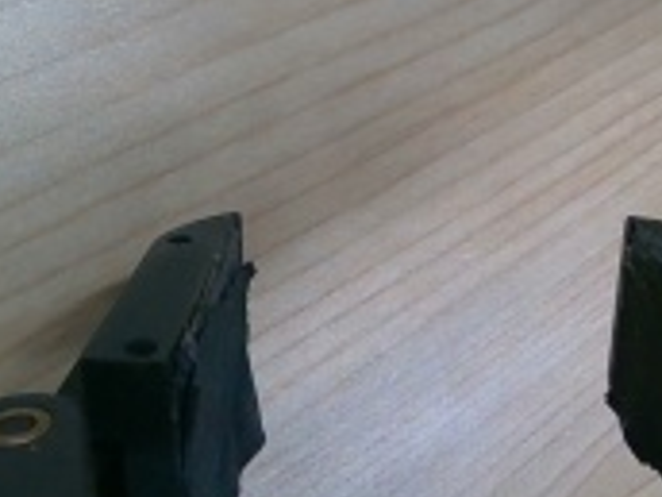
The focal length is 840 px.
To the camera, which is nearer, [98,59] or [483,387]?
[98,59]

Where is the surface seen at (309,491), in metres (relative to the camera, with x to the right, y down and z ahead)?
(-0.003, 0.038, 0.130)

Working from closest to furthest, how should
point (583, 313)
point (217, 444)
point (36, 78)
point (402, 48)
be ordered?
point (217, 444), point (36, 78), point (402, 48), point (583, 313)

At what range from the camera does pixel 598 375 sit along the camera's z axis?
158mm

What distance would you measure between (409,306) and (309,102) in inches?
1.46

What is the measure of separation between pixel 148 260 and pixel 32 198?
0.027 m

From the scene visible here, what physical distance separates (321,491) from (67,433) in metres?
0.069

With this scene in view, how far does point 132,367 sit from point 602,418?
114 mm

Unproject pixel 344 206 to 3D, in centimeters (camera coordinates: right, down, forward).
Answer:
(0.2, -0.7, 13.2)

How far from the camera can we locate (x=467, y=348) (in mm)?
144

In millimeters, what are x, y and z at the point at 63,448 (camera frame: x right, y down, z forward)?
(-21, 16, 67)

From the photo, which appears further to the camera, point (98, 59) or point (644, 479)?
point (644, 479)

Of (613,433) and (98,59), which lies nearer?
(98,59)

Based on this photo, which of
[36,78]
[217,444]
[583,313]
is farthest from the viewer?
[583,313]

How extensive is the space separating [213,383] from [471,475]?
0.076 meters

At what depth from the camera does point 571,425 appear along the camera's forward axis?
0.510 feet

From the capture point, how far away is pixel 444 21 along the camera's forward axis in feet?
0.459

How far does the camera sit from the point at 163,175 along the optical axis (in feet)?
0.388

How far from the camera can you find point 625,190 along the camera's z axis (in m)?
0.161

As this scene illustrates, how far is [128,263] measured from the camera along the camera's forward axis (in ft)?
0.381

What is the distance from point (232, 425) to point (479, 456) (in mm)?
67

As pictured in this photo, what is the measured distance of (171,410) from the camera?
0.072m

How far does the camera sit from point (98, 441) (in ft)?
0.241
